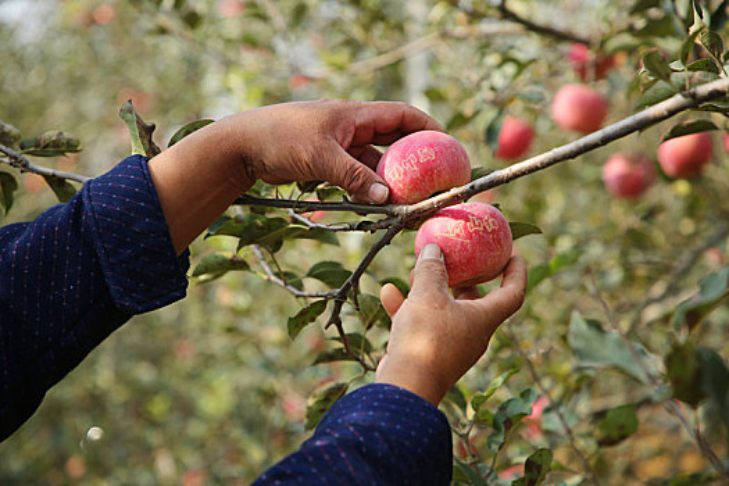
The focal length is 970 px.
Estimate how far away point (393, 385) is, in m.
0.712
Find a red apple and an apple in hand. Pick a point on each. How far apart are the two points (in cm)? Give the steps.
Red apple: pixel (468, 242), depth ≈ 82.2 cm
Apple in hand: pixel (424, 165), depth ≈ 83.2 cm
Difference in the image plane ≈ 7.5 cm
Depth difference = 83.2 - 82.2 = 1.0 cm
Distance = √(difference in the image plane² + depth difference²) = √(7.5² + 1.0²) = 7.6 cm
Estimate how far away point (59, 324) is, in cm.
80.3
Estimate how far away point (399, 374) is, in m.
0.718
